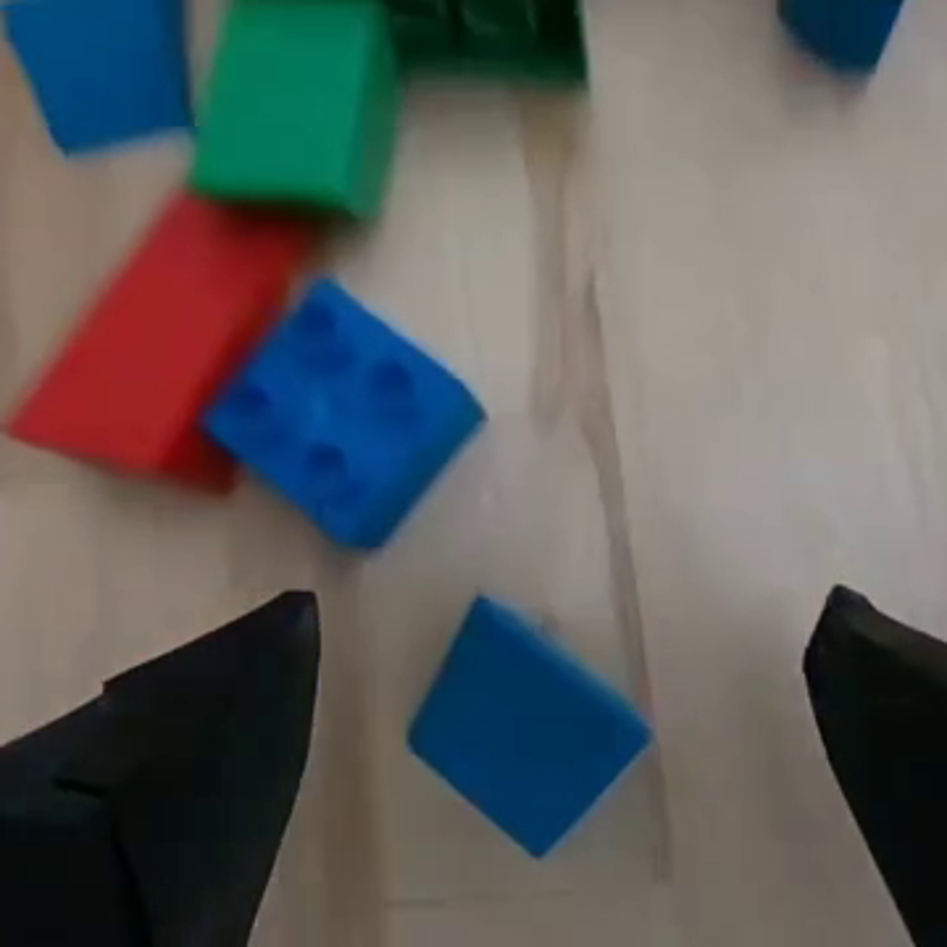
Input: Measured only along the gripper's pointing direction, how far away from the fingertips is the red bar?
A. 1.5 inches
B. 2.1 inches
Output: B.
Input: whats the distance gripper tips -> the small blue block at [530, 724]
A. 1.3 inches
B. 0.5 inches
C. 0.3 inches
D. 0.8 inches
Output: A.
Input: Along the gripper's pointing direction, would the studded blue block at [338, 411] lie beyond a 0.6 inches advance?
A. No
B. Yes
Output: B.
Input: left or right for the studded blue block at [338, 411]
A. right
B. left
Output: B.
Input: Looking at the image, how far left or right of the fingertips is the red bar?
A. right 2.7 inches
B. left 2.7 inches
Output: B.
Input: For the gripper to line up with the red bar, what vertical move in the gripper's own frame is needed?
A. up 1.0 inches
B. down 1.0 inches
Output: A.
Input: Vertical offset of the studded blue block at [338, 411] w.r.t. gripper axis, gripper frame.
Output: Up 0.7 inches
